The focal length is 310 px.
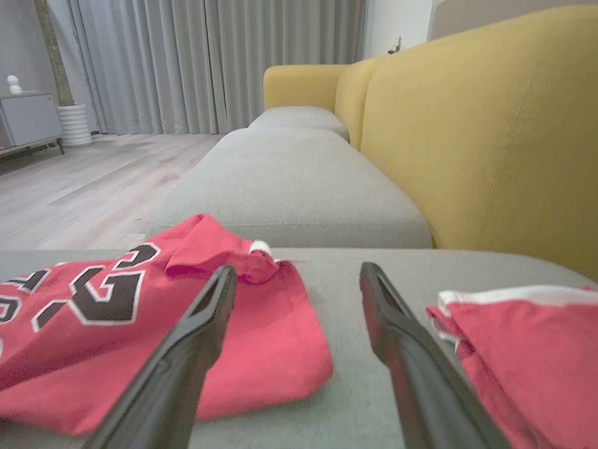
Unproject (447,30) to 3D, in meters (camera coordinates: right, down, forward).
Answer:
(0.629, -0.819, 1.354)

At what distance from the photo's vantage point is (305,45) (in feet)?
10.541

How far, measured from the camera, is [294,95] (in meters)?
2.630

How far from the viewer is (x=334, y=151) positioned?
97.3 centimetres

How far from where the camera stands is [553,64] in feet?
1.370

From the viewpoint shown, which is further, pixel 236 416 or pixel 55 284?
pixel 55 284

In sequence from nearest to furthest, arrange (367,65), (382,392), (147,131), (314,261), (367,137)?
(382,392) → (314,261) → (367,137) → (367,65) → (147,131)

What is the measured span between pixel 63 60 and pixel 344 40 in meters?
2.720

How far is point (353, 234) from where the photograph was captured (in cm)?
56.0

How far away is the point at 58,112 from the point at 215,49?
1583mm

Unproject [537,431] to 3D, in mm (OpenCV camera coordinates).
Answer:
(119, 102, 142)

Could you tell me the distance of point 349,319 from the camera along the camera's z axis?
0.260 metres

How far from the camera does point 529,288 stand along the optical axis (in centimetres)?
24.1

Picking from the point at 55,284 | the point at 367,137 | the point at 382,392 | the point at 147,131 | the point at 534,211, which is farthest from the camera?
the point at 147,131

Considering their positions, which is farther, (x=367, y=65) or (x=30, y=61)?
(x=30, y=61)

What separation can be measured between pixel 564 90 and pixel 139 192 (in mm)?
1780

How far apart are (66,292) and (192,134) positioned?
3569 millimetres

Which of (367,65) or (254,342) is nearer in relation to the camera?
(254,342)

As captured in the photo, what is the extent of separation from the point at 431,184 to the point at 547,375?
1.733 feet

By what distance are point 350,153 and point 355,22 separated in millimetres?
2801

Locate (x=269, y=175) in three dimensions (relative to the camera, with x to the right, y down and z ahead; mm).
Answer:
(-68, -110, 707)

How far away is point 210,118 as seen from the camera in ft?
11.395

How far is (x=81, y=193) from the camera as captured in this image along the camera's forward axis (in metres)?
1.691
